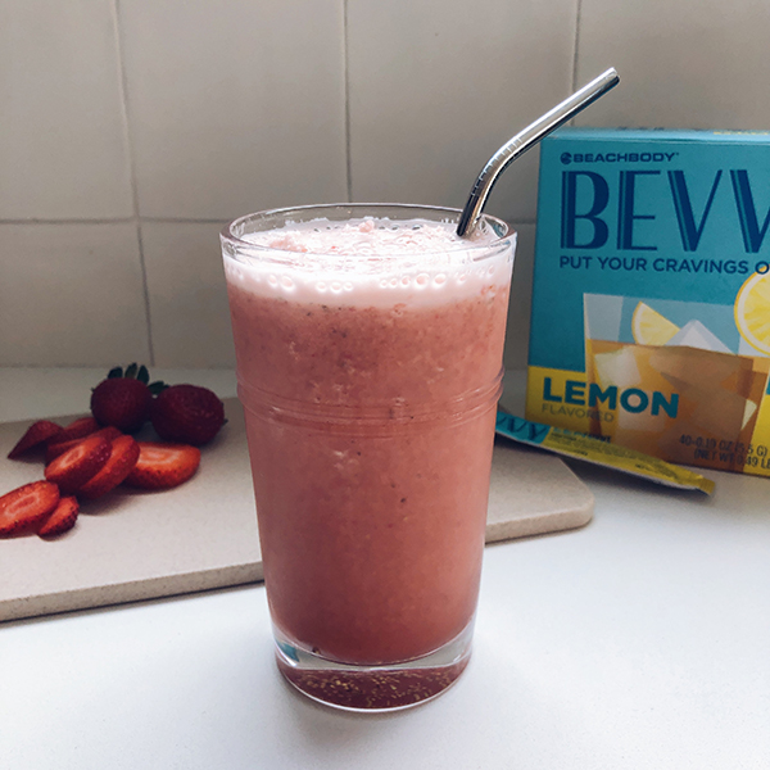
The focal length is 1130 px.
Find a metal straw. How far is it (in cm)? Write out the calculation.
Location: (529, 143)
Edge pixels: (457, 225), (611, 67)
Size in the image = √((611 - 457)² + (225 - 67)²) = 221 px
Physical size ≈ 6.5 cm
Depth = focal length · physical size / size in the image = 1130 · 6.5 / 221 = 33.2 cm
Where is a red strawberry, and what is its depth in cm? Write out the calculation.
Location: (163, 465)
Edge pixels: (126, 478), (199, 456)
Size in the image = √((199 - 126)² + (478 - 456)²) = 76 px
Physical size ≈ 3.1 cm
Depth = focal length · physical size / size in the image = 1130 · 3.1 / 76 = 46.1 cm
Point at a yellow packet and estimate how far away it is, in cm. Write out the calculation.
Location: (601, 452)
Edge pixels: (498, 421), (711, 488)
Size in the image = √((711 - 498)² + (488 - 421)²) = 223 px
Physical size ≈ 9.2 cm
Depth = focal length · physical size / size in the image = 1130 · 9.2 / 223 = 46.6 cm
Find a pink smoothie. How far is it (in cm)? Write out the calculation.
Location: (372, 427)
Edge pixels: (368, 220), (372, 662)
Size in the image = √((372 - 368)² + (662 - 220)²) = 442 px
Physical size ≈ 12.9 cm
Depth = focal length · physical size / size in the image = 1130 · 12.9 / 442 = 33.0 cm
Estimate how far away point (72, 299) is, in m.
0.569
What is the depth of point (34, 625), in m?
0.383
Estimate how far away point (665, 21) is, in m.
0.508
